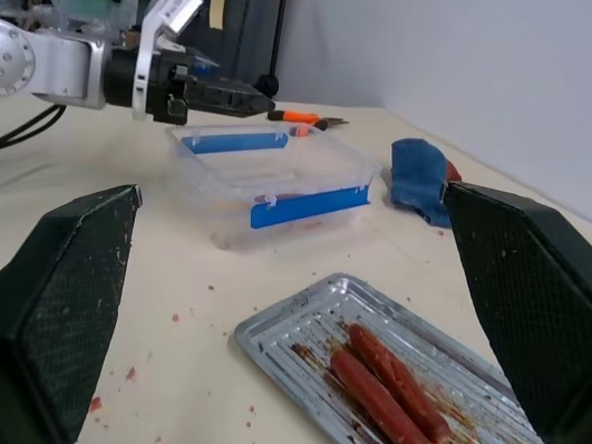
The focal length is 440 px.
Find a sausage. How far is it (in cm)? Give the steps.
Position in the image: (361, 384)
Edges: (366, 411), (388, 392)
Apparent size = sqrt((388 - 366)**2 + (411 - 392)**2) = 29 px
Real size ~ 1.8 cm
Distance from the camera = focal length * real size / apparent size = 440 * 1.8 / 29 = 27.3 cm
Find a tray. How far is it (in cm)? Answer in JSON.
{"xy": [290, 338], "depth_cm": 31.1}
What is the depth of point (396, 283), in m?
0.416
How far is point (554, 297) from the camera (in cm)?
6.4
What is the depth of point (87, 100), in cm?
36.2
